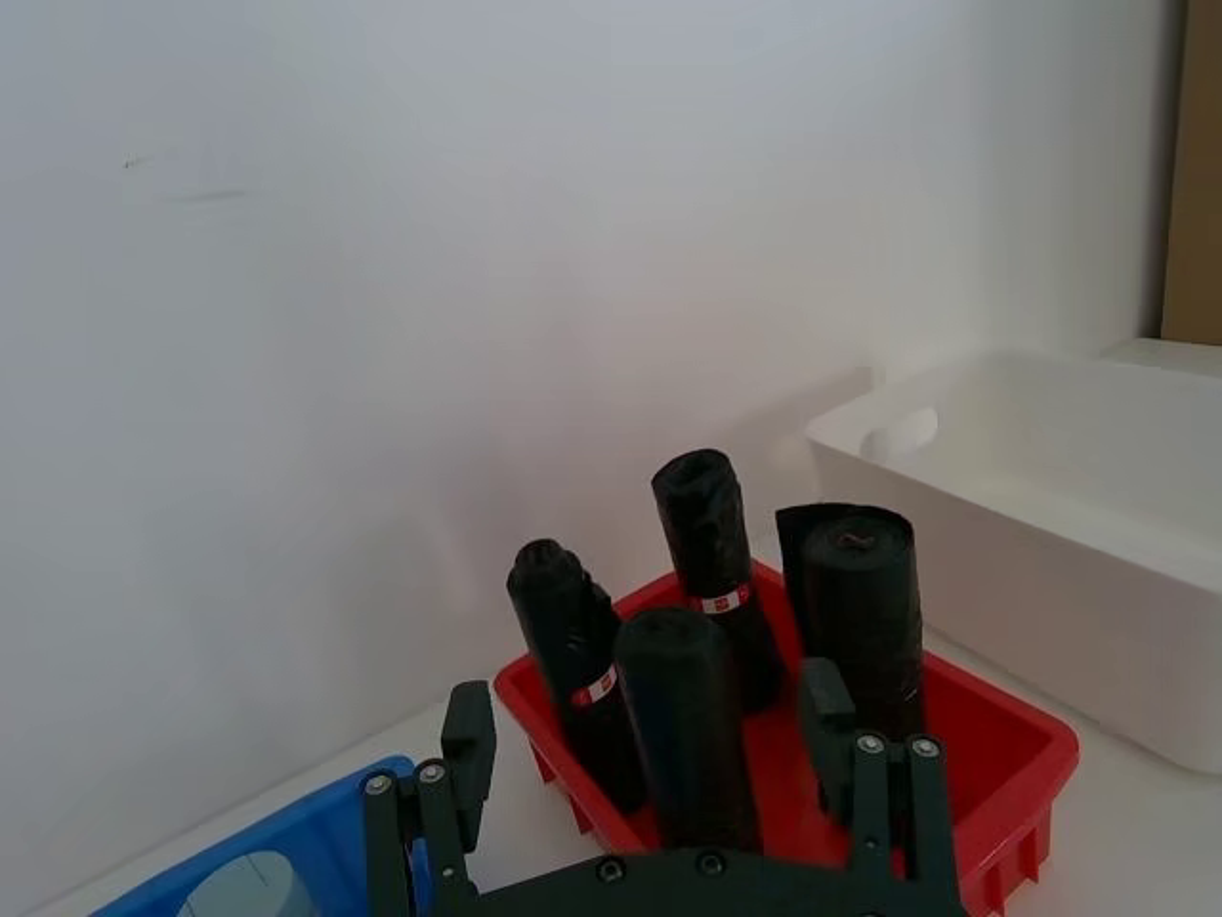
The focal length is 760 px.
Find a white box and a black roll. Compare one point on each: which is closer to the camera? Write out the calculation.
White box: at (1054, 482), depth ≈ 56.9 cm
Black roll: at (673, 654), depth ≈ 26.8 cm
Comparison: 26.8 < 56.9
Answer: black roll
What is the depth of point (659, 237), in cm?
52.5
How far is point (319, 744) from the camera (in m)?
0.50
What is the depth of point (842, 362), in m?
0.64
